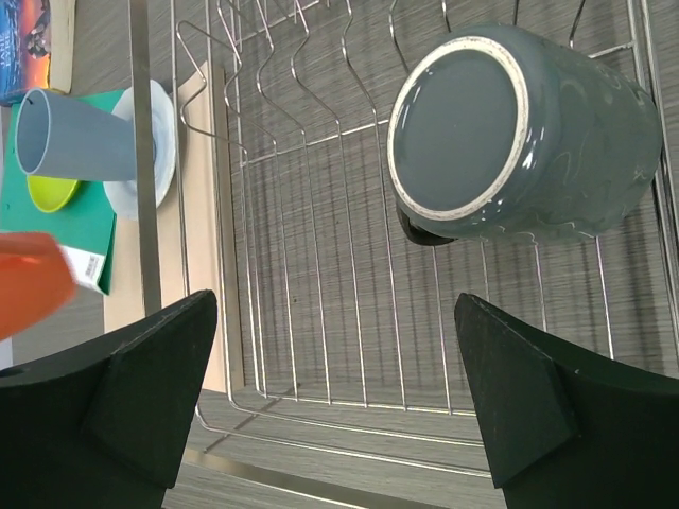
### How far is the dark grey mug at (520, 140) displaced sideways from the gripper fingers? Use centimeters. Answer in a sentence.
For the fingers to line up with the dark grey mug at (520, 140), the hand should shift 6.3 centimeters to the right.

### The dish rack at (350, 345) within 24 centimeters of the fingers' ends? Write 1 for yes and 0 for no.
1

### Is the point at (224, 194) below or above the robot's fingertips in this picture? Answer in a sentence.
In the picture, the point at (224, 194) is above the robot's fingertips.

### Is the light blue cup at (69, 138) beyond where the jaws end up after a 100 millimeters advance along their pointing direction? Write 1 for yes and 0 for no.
1

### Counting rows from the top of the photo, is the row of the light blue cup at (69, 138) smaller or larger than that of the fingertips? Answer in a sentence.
The row number is smaller for the light blue cup at (69, 138).

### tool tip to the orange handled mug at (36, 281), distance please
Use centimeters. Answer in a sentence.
The distance from the fingertips to the orange handled mug at (36, 281) is 23.0 centimeters.

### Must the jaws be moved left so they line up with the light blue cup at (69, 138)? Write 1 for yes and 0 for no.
1

